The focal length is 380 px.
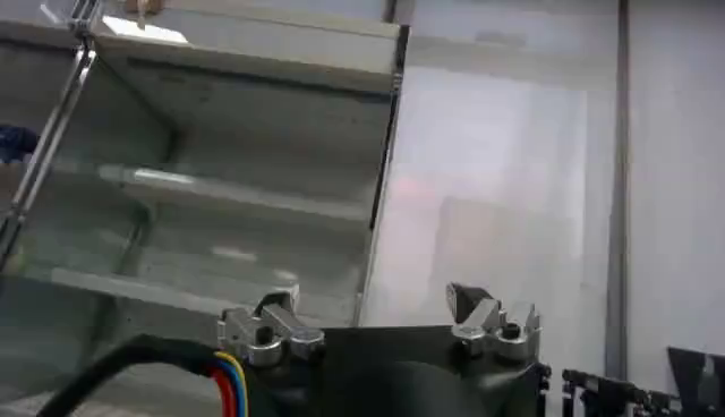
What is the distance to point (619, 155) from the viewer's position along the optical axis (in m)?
1.802

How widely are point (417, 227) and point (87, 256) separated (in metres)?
1.263

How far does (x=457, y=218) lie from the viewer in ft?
5.679

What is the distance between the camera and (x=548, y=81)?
6.274 ft

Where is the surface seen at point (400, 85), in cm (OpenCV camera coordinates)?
(9.6, -37.2, 107.2)

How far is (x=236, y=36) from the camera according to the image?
3.603 ft

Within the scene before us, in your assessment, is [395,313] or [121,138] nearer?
[121,138]

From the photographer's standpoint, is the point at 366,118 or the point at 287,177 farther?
the point at 287,177

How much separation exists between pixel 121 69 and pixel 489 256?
1.598 m

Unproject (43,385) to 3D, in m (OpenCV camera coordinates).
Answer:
(-1.011, 0.530, 1.163)

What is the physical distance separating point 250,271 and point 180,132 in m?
0.706

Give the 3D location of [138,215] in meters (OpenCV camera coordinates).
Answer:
(-0.907, 0.000, 1.480)

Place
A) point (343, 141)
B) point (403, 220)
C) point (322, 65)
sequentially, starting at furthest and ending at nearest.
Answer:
point (403, 220) > point (343, 141) > point (322, 65)

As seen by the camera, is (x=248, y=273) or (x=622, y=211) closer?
(x=248, y=273)

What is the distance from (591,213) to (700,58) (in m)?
1.064

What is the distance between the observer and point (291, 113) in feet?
4.492

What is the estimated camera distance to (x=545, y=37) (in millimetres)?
1976

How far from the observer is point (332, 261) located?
1483mm

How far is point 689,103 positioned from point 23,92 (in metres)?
3.095

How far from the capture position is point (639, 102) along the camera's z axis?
73.61 inches

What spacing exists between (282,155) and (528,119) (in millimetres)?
1213

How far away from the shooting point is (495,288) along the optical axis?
1.660 m

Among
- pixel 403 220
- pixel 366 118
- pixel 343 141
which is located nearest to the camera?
pixel 366 118
